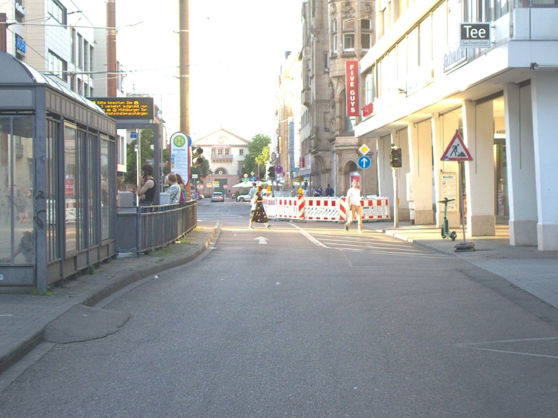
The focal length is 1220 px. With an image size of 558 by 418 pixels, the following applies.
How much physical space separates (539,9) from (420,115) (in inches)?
719

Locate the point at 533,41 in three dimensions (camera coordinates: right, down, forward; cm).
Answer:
(572, -375, 2750)

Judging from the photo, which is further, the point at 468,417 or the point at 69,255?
the point at 69,255

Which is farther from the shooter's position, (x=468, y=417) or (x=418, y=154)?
(x=418, y=154)

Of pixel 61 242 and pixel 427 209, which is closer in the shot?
pixel 61 242

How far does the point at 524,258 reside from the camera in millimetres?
26844

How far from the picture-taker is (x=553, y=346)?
12263 mm

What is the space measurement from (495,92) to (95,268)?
19353 millimetres

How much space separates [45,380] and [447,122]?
1389 inches

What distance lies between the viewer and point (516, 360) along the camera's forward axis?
36.7 feet

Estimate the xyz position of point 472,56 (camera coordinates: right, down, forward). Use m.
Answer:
(5.27, -4.12, 33.30)

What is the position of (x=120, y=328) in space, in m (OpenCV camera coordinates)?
(-1.66, 1.25, 12.81)

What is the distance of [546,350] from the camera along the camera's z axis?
11.9 meters

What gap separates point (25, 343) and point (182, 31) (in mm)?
36958

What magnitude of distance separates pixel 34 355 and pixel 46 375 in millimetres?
1147

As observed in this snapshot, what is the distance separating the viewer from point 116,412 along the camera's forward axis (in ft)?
27.0

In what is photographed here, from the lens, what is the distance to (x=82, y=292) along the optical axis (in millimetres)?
15606

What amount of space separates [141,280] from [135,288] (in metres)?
1.11

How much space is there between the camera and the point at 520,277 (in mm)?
20880

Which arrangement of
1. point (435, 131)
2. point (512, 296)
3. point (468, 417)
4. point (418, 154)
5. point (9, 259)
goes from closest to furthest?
point (468, 417), point (9, 259), point (512, 296), point (435, 131), point (418, 154)

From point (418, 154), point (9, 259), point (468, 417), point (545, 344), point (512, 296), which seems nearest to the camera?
point (468, 417)

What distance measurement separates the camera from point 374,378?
9810 mm

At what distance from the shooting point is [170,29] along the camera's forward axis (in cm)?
4672
